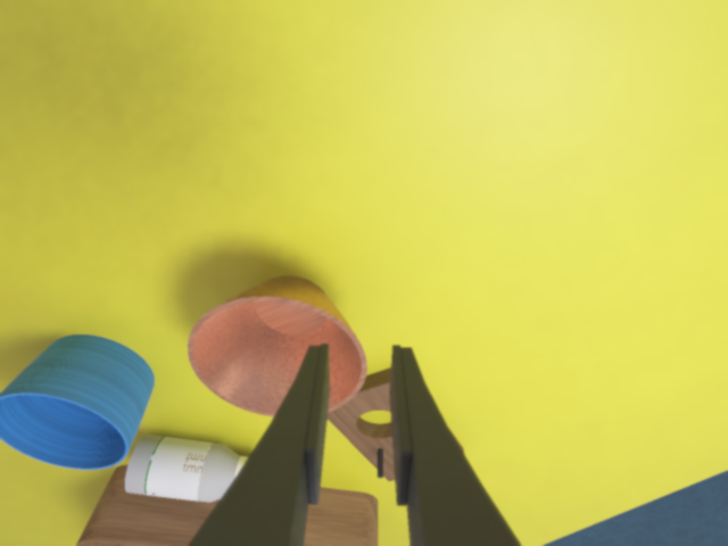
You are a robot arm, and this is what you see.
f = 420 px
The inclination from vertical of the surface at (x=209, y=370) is 23°.
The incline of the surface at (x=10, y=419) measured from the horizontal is 86°.
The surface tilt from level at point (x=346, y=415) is 0°.
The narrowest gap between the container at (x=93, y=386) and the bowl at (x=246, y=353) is 0.073m.
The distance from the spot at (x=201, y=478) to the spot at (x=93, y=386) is 0.124m.
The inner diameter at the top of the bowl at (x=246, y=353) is 0.094m.
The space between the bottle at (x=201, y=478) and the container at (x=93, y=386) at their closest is 0.027m.
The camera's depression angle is 53°.
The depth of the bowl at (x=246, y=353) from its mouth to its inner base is 0.047m.
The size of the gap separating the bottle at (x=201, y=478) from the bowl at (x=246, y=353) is 0.119m.
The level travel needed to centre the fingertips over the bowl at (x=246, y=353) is 0.110m.
